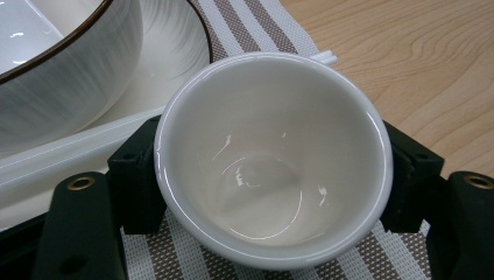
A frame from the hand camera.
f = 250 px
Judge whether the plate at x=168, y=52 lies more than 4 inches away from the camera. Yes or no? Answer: yes
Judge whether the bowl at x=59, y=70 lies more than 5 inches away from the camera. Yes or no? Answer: no
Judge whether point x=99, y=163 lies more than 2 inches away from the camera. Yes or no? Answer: yes
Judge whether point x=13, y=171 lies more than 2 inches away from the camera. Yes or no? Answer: yes
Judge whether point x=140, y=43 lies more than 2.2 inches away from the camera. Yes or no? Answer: yes
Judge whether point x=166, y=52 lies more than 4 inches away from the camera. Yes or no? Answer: yes
